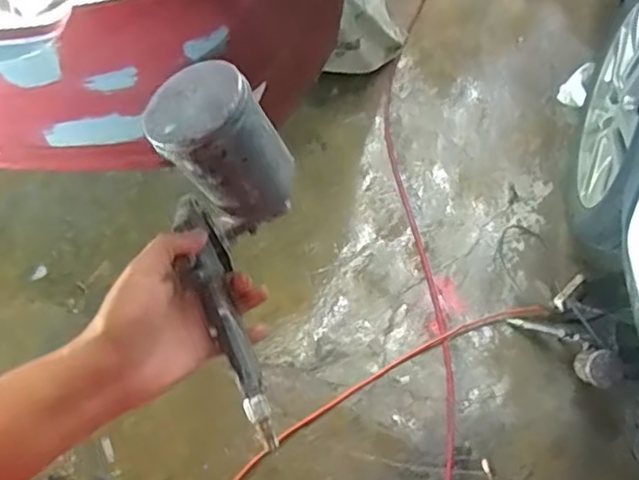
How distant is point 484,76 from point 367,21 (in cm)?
51.1

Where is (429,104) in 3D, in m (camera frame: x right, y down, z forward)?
(0.350, -0.428, 1.992)

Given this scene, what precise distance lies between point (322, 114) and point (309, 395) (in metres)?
0.89

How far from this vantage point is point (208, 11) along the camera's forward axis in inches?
45.01

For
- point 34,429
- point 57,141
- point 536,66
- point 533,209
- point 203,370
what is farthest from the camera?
point 536,66

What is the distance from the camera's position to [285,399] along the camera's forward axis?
1.52 m

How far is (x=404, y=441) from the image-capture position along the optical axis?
143.1 cm

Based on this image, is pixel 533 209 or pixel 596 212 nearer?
pixel 596 212

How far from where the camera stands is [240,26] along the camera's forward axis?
1.18 metres

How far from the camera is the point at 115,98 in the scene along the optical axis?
1240 mm

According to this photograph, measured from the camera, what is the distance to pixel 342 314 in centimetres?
162.4

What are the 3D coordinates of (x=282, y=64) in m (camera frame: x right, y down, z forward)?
(-0.080, -0.381, 1.364)

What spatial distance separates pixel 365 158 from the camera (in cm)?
188.9

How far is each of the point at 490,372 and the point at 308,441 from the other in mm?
471

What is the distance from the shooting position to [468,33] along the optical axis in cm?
207.8

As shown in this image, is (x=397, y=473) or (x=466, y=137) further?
(x=466, y=137)

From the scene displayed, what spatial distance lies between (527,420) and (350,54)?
3.669 ft

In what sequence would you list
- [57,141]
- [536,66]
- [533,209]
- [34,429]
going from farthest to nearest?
1. [536,66]
2. [533,209]
3. [57,141]
4. [34,429]

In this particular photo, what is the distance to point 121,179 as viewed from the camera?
1873 mm

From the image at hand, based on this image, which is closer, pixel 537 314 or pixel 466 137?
pixel 537 314

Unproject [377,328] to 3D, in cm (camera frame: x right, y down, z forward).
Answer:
(14.7, 22.3, 158.6)

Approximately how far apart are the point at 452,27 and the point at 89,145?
1.32m

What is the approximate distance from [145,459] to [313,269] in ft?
2.07
